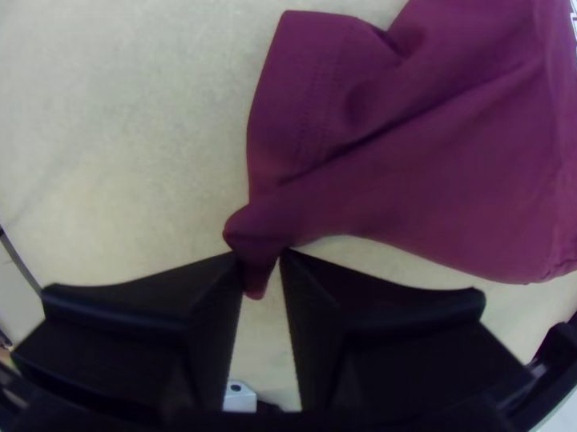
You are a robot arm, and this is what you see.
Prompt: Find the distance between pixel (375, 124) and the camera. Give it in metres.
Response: 0.084 metres

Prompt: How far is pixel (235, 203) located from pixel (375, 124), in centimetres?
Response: 6.4 centimetres

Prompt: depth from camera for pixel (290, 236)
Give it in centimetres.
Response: 10.5 centimetres

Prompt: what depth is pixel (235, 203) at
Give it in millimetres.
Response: 113 millimetres

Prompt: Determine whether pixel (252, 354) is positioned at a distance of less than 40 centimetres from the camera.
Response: yes

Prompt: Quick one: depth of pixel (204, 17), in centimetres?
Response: 7.9 centimetres

